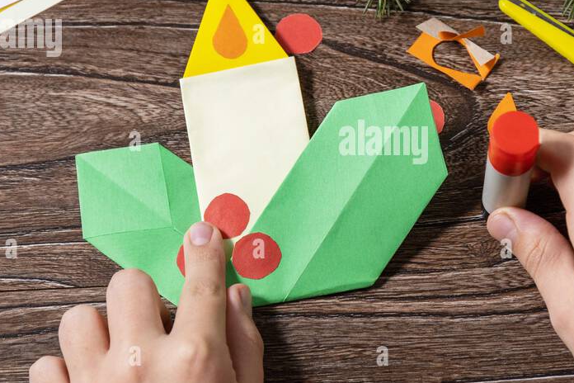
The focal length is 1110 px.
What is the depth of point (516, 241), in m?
0.454
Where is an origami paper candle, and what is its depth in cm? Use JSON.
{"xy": [239, 111], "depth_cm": 48.2}
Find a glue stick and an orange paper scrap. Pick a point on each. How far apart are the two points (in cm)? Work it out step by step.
Glue stick: pixel (510, 161), depth ≈ 42.8 cm
Orange paper scrap: pixel (463, 39), depth ≈ 49.2 cm
Difference across the image ≈ 5.7 cm
Depth difference = 49.2 - 42.8 = 6.4 cm
Straight-line distance = sqrt(difference across the image^2 + depth difference^2) = sqrt(5.7^2 + 6.4^2) = 8.6 cm
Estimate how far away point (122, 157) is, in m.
0.478
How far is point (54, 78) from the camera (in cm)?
49.1
